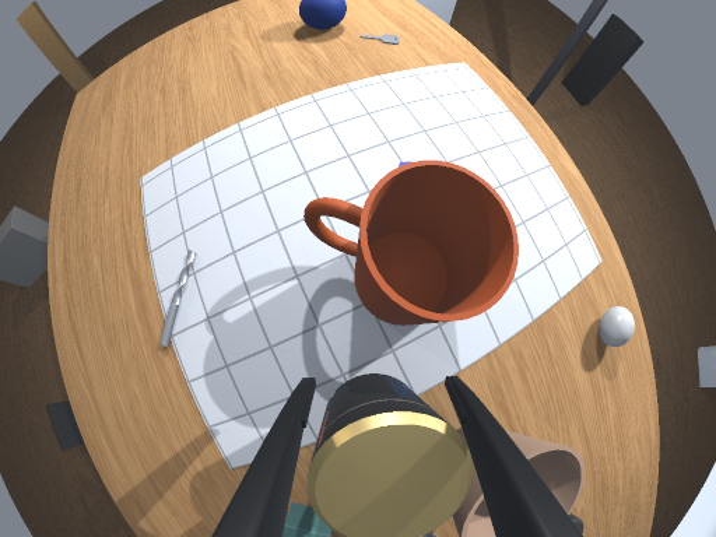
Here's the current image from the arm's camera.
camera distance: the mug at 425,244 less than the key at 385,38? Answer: Yes
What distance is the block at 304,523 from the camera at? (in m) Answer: 0.148 m
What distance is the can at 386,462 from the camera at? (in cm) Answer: 9.2 cm
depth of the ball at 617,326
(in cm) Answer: 18.4 cm
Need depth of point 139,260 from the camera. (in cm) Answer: 21.6 cm
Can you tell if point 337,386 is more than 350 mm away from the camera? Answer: No
